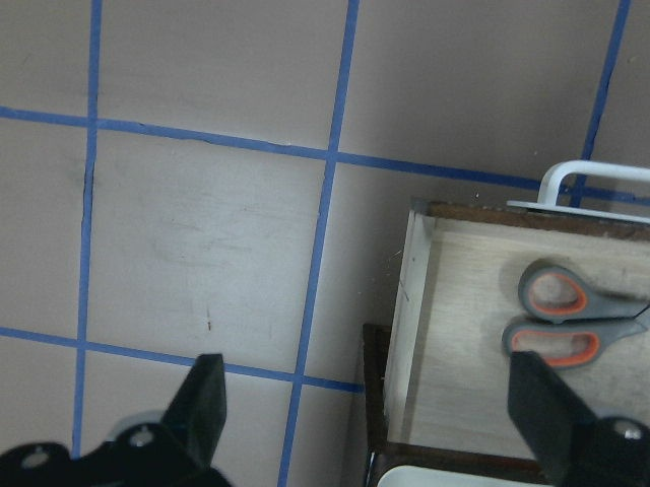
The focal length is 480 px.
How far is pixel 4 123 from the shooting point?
47.0 centimetres

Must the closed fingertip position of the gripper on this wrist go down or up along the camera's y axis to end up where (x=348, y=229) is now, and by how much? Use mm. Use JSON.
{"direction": "up", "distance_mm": 51}

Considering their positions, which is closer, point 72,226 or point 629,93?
point 629,93

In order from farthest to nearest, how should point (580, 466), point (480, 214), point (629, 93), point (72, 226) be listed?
point (72, 226) > point (629, 93) > point (480, 214) > point (580, 466)

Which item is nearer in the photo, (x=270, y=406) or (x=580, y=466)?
(x=580, y=466)

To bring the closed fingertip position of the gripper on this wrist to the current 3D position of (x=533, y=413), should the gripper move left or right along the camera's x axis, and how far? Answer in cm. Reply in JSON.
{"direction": "right", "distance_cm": 4.2}

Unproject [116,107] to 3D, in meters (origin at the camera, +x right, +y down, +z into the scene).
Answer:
(-0.211, -0.132, 0.461)

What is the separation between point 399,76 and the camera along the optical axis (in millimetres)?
444

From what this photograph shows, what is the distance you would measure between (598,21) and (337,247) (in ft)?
1.036

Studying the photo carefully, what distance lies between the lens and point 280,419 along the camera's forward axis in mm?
515

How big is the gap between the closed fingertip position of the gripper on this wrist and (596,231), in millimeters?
189

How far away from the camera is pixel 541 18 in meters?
0.428

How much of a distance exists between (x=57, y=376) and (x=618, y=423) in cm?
56.4

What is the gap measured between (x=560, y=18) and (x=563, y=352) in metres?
0.296

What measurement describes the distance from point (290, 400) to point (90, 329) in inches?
8.93

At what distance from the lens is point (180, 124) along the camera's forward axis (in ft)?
1.515

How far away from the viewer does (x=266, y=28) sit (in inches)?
17.37

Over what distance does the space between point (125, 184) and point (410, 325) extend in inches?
12.82

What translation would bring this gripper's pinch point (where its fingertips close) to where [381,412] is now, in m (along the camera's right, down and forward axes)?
(0.022, 0.081, 0.174)

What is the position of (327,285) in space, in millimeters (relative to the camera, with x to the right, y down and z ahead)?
(-6, 45, 485)

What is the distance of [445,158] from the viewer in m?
0.456

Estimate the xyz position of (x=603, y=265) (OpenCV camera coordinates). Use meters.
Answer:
(0.198, 0.017, 0.347)

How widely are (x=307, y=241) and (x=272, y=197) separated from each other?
0.184 ft

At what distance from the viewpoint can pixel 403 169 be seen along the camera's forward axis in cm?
46.0

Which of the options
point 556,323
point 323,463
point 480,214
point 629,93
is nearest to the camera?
point 480,214

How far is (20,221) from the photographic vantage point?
48.8cm

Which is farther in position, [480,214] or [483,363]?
[483,363]
